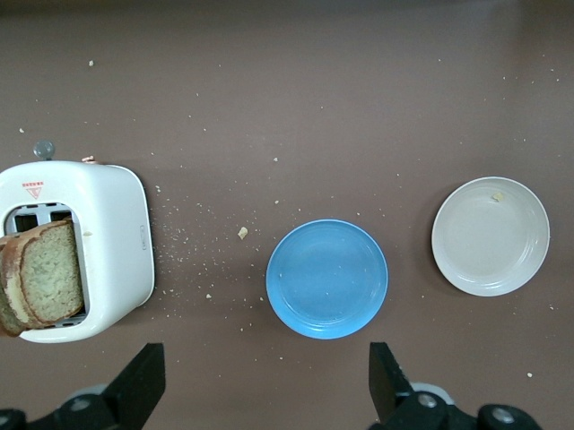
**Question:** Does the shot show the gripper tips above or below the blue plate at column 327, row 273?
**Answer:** The gripper tips appear below the blue plate at column 327, row 273 in the shot.

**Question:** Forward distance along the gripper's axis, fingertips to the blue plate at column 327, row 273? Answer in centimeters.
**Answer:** Still 40.9 cm.

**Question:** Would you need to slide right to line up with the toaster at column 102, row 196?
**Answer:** no

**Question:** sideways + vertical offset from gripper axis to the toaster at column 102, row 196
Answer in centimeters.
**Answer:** To line the gripper up with the toaster at column 102, row 196 in its own frame, it should move 22.2 cm left and 6.7 cm up.

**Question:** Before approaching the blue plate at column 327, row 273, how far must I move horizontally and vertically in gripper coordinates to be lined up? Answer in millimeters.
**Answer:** It's 72 mm right and 65 mm down in the gripper's frame.

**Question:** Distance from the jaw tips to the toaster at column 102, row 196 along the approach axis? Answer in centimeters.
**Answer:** 26.9 cm from the fingertips.

